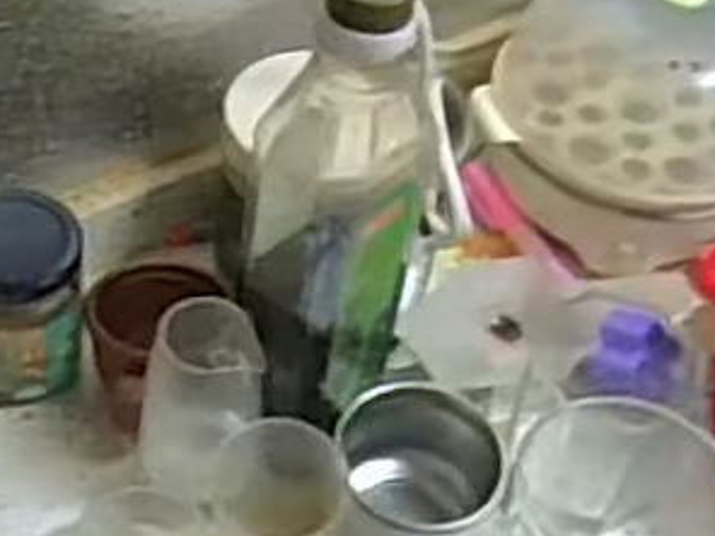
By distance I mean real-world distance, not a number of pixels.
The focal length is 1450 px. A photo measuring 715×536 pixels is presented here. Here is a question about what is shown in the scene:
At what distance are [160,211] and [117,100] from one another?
0.065m

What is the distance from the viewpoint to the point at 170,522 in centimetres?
60.6

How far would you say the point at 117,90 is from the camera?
652mm

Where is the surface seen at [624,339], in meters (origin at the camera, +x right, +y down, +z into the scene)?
(0.117, 0.031, 0.665)

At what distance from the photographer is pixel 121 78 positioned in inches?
25.57

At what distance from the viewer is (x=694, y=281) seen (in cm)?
74.5

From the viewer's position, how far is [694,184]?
2.299 ft

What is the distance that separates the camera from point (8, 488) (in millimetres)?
614

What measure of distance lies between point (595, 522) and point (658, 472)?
34 millimetres

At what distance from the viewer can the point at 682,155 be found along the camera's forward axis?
28.13 inches

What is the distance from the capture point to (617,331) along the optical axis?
0.669m

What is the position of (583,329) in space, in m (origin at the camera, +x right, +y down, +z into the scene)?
(0.101, 0.027, 0.678)

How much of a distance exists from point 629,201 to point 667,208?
0.058 feet

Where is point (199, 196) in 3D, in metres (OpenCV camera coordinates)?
(-0.077, -0.034, 0.701)

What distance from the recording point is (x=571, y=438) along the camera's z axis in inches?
25.21
